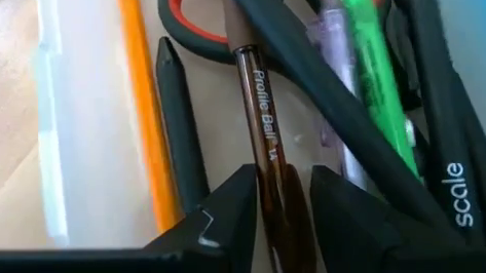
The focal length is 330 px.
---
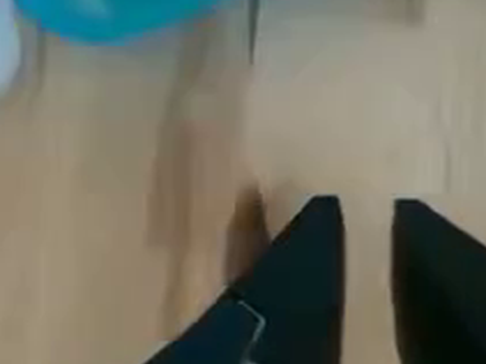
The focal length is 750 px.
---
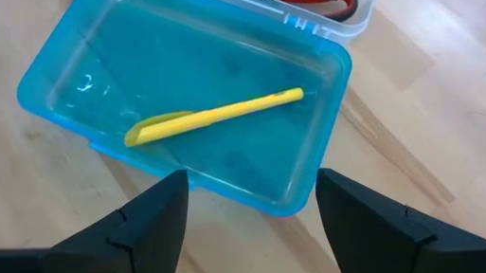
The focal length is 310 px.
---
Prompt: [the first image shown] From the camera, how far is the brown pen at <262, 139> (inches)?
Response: 4.3 inches

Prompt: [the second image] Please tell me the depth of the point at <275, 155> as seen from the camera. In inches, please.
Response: 7.7 inches

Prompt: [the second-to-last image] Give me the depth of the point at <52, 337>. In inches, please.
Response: 8.0 inches

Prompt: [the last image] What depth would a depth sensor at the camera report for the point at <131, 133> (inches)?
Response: 8.5 inches

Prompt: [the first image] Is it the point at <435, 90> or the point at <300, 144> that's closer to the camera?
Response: the point at <435, 90>

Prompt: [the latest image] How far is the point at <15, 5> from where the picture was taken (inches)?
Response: 10.4 inches

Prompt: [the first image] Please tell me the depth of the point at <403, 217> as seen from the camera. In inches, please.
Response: 2.7 inches

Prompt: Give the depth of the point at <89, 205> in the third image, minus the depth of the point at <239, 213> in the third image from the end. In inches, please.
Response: 5.9 inches

